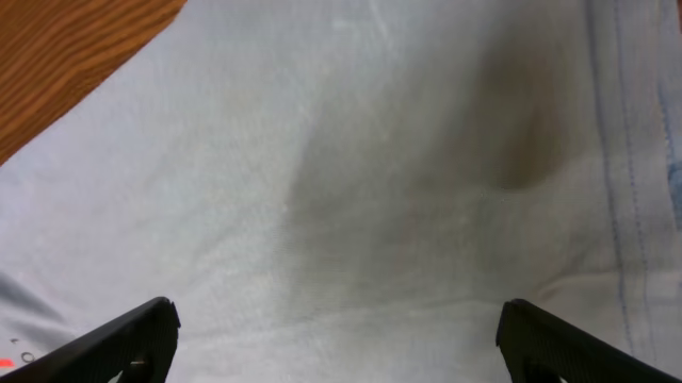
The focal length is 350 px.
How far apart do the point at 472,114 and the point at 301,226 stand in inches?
3.37

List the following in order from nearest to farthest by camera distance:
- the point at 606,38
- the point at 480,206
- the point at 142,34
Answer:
the point at 606,38
the point at 480,206
the point at 142,34

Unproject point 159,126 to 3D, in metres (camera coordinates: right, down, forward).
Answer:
(-0.085, -0.031, 0.165)

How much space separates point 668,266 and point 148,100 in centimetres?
21.9

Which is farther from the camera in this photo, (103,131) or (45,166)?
(45,166)

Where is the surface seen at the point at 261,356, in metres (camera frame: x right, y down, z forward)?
(-0.043, 0.093, 0.192)

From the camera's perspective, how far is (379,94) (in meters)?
0.130

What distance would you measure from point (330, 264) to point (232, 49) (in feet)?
0.335

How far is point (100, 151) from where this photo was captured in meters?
0.181

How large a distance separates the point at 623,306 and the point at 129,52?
0.231m

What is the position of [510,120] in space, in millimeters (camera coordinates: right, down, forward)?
(60, -24, 120)

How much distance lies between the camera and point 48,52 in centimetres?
17.2

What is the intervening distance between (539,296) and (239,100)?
0.147m

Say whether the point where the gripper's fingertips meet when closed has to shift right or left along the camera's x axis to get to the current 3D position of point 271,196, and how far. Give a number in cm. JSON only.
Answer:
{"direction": "left", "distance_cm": 3.0}

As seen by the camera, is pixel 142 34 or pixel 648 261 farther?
pixel 142 34

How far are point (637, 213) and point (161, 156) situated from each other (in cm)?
19.8

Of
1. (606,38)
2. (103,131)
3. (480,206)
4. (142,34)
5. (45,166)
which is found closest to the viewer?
(606,38)

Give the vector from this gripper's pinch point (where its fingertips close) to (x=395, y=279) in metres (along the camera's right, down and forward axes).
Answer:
(0.026, 0.004, 0.057)

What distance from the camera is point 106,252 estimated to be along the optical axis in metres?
0.205

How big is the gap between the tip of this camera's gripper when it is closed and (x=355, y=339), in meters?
0.084

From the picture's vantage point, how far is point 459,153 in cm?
12.8

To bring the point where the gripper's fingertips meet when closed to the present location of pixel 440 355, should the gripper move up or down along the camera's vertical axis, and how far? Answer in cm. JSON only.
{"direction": "down", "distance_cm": 4.1}

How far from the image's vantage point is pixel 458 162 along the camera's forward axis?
0.129 m

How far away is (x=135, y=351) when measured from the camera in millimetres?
77

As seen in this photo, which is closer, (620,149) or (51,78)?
(620,149)

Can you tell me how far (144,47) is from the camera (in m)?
0.153

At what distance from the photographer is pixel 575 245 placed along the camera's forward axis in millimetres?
126
